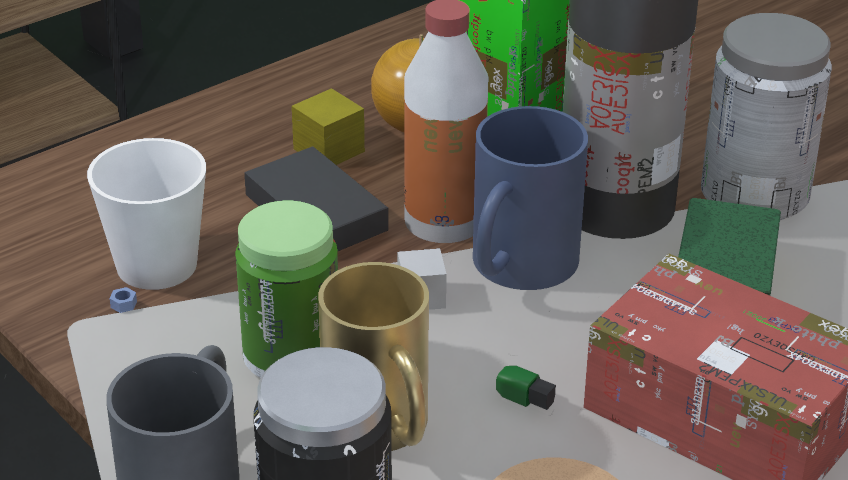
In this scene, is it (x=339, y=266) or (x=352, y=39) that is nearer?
(x=339, y=266)

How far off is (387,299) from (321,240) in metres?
0.056

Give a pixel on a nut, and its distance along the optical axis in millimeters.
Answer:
(123, 300), 1199 millimeters

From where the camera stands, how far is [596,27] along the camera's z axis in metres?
1.184

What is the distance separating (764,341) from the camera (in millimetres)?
1072

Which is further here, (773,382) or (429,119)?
(429,119)

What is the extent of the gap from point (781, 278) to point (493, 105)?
0.820 feet

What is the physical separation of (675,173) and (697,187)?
72 millimetres

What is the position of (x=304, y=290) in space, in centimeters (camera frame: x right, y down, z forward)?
(-7.5, 3.1, 109.2)

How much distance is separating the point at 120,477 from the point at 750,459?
376mm

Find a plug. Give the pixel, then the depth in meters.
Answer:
[525,387], 1.115 meters

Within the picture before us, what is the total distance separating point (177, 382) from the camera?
1055 millimetres

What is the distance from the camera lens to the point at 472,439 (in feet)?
3.612

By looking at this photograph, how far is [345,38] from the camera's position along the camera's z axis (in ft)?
4.972

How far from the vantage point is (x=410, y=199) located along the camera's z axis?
1.268m

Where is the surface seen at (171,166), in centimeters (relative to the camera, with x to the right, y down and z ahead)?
(-17.9, -5.2, 124.0)

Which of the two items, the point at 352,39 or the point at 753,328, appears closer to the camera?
the point at 753,328

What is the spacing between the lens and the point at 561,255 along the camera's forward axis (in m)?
1.216

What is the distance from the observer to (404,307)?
43.15 inches
